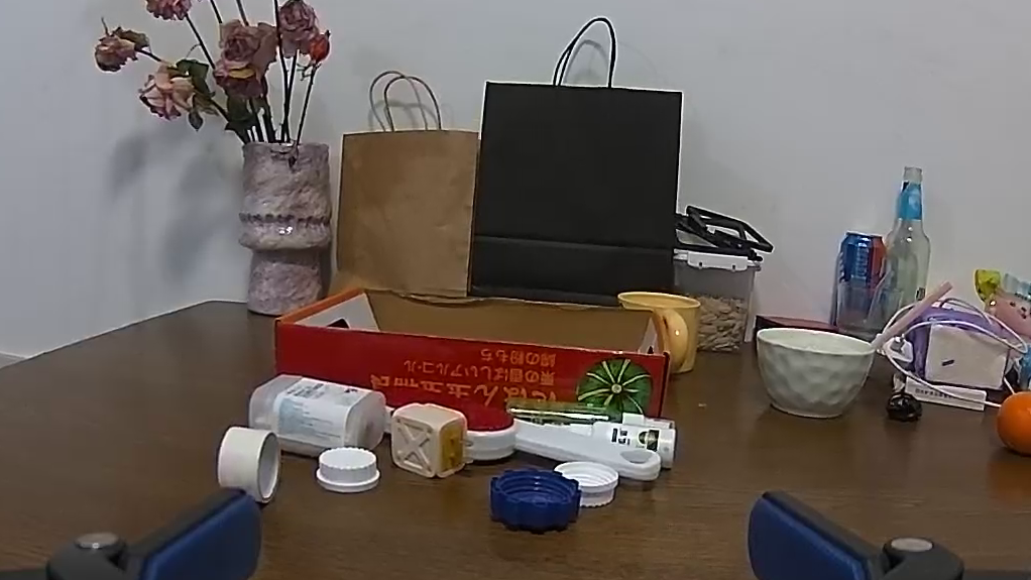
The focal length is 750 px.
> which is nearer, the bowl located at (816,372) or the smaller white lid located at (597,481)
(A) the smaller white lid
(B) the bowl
A
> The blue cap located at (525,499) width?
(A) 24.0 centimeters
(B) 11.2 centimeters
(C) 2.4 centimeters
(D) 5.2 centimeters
D
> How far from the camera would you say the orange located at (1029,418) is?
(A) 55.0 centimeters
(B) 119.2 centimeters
A
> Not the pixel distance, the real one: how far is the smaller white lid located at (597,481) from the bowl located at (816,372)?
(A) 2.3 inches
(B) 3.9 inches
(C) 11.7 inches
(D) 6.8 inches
C
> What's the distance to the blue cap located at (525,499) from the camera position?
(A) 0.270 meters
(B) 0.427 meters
B
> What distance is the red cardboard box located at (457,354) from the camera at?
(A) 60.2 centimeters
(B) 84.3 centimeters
A
